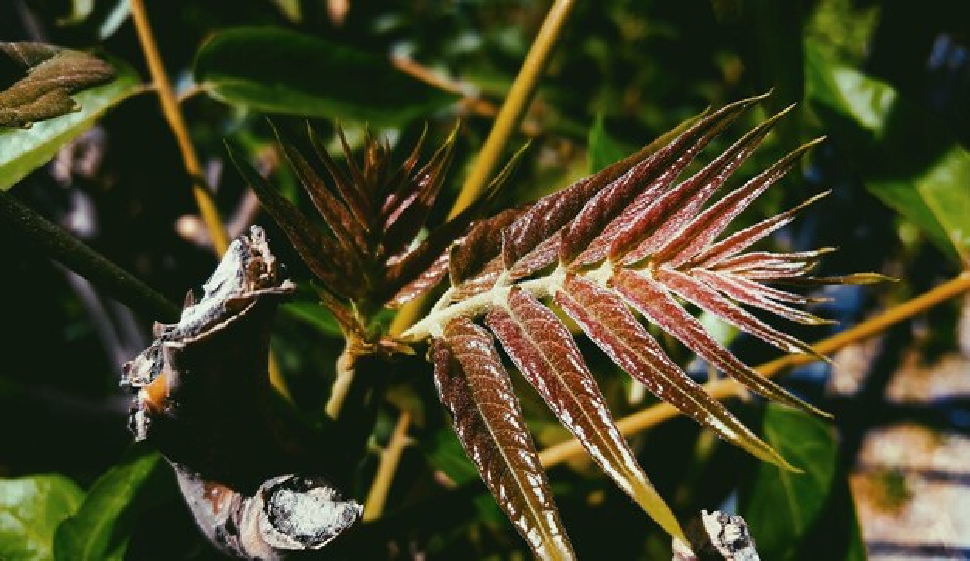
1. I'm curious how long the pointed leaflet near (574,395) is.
Roughly 4.7 cm.
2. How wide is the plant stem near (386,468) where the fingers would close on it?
Roughly 0.4 cm.
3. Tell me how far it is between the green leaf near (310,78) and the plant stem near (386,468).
Roughly 9.7 cm.
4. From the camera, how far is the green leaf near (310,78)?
Roughly 30.6 cm.
